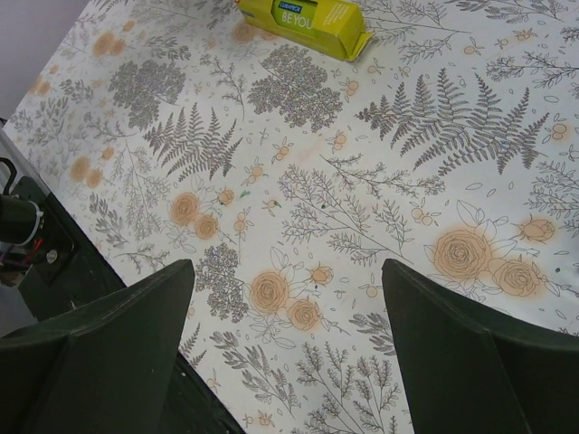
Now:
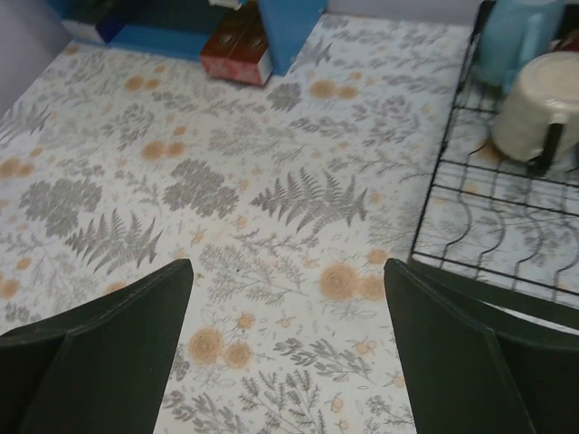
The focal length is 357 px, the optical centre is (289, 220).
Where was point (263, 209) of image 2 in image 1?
[373, 126]
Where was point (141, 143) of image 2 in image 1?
[234, 19]
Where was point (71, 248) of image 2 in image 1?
[149, 143]
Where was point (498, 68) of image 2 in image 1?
out of view
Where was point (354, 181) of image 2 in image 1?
[527, 99]
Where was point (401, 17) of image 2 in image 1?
out of view
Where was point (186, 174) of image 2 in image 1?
[281, 66]
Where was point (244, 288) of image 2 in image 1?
[327, 232]
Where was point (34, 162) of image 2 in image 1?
[126, 38]
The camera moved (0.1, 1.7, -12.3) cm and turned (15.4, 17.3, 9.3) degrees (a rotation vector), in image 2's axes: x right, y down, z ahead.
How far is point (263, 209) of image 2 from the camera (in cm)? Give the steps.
Same point in image 1: (373, 126)
Lens distortion: small
With the camera's turn undone = (373, 126) rotated by (-15.4, -17.3, -9.3) degrees = (255, 222)
Parallax in y = 222 - 209 = 13 px
Pixels from centre = 222 - 220 = 2 px
Depth = (focal length * move down - pixels from centre * move ahead) / parallax = (357 * 1.7 - 2 * (-12.3)) / 13 = (606.9 - (-24.6)) / 13 = 631.5 / 13 = 48.6 cm
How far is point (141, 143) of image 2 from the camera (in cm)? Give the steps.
Same point in image 1: (234, 19)
Lens distortion: small
With the camera's turn undone = (234, 19) rotated by (-15.4, -17.3, -9.3) degrees = (102, 137)
Parallax in x = 102 - 141 = -39 px
Pixels from centre = 102 - 289 = -187 px
Depth = (focal length * move right - pixels from centre * move ahead) / parallax = (357 * 0.1 - (-187) * (-12.3)) / (-39) = (35.7 - 2300.1) / (-39) = -2264.4 / (-39) = 58.1 cm
